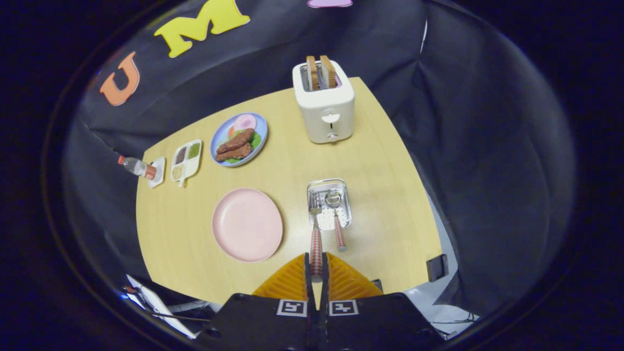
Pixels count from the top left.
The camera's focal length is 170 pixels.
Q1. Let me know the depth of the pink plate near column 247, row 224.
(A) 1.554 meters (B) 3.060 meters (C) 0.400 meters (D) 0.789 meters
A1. (C) 0.400 meters

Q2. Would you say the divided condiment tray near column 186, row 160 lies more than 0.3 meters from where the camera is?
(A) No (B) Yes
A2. (B) Yes

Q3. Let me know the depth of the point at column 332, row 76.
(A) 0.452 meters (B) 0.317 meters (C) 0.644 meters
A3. (B) 0.317 meters

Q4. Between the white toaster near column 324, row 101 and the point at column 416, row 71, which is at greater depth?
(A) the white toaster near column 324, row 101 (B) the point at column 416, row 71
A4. (B) the point at column 416, row 71

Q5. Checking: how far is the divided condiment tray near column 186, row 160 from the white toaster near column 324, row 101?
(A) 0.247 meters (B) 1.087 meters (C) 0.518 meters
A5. (C) 0.518 meters

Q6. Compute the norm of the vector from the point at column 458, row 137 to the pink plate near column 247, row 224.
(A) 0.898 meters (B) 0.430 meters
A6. (A) 0.898 meters

